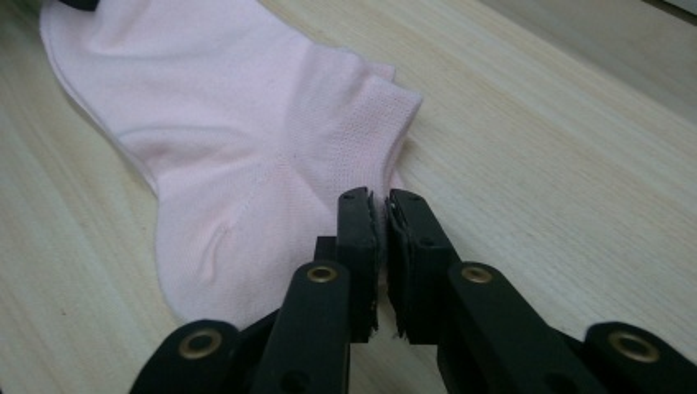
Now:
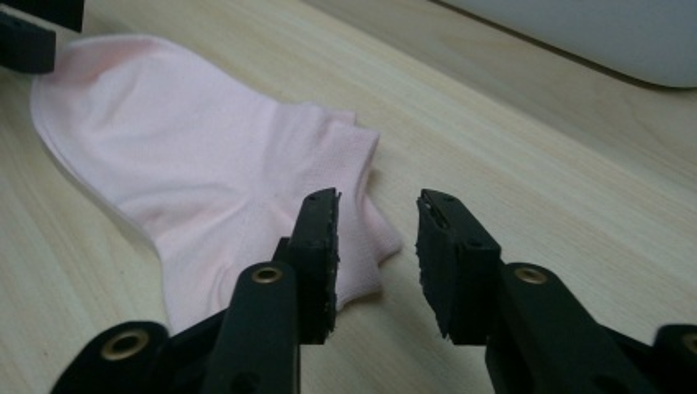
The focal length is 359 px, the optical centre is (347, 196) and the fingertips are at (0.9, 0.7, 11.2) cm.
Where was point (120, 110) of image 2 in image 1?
[133, 29]
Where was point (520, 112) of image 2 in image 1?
[600, 70]
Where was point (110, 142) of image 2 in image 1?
[119, 63]
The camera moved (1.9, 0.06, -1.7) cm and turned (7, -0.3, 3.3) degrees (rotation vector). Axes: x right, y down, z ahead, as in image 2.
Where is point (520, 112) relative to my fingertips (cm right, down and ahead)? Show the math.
In image 1: (600, 70)
Lens distortion: small
Without the rotation = (600, 70) rotated by (-7, 0.3, -3.3) degrees = (587, 103)
Disparity in x = 587 − 520 = 67 px
Pixels from centre = 587 − 347 = 240 px
Depth = (focal length × move right − pixels from centre × move ahead) / disparity = (359 × 1.9 − 240 × (-1.7)) / 67 = (682.1 − (-408)) / 67 = 1090.1 / 67 = 16.3 cm
Right of the camera = (x − centre x) × depth / focal length = (520 − 347) × 16.3 / 359 = 7.9 cm
Down from the camera = (y − centre y) × depth / focal length = (112 − 196) × 16.3 / 359 = -3.8 cm
Offset = (right, down, depth) − fingertips = (7.9, -3.8, 16.3) − (0.9, 0.7, 11.2) = (7.0, -4.5, 5.1) cm
Between the fingers? no
